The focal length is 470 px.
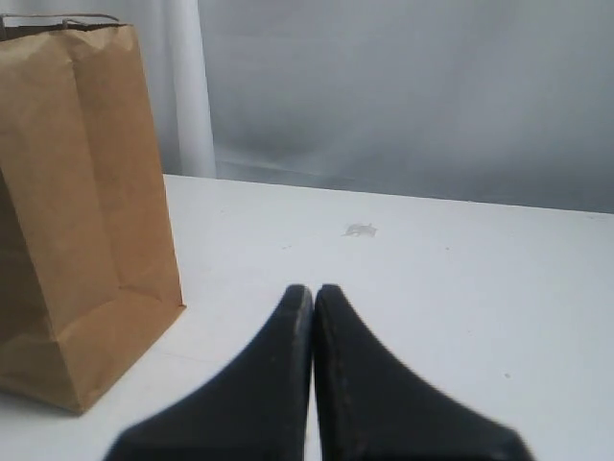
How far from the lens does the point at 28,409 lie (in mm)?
372

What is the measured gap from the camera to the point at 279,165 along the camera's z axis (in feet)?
3.000

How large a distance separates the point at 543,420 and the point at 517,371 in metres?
0.049

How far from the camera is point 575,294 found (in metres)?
0.480

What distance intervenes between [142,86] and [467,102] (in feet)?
1.663

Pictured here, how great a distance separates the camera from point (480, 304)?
18.48 inches

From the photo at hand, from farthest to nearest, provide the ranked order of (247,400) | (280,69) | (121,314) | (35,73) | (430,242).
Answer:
(280,69) → (430,242) → (121,314) → (35,73) → (247,400)

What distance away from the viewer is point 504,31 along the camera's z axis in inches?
25.77

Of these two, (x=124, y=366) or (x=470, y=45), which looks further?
(x=470, y=45)

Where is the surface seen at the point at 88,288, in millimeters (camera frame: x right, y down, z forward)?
(-161, 58, 354)

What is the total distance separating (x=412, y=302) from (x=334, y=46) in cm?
45.6

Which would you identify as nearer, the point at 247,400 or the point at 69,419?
the point at 247,400

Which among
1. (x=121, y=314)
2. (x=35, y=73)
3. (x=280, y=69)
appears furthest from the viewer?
(x=280, y=69)

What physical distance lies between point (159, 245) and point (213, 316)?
9.4 cm

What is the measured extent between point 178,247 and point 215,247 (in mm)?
47

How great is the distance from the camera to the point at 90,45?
1.076ft

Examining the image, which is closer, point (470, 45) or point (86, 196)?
point (86, 196)

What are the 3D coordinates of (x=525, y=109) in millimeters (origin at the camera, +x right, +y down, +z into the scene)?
(316, -147, 688)

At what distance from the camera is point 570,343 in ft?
1.363

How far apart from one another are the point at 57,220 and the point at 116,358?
0.133 m

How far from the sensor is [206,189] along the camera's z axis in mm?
780

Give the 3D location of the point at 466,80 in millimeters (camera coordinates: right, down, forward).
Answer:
(237, -192, 702)

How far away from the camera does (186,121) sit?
33.99 inches
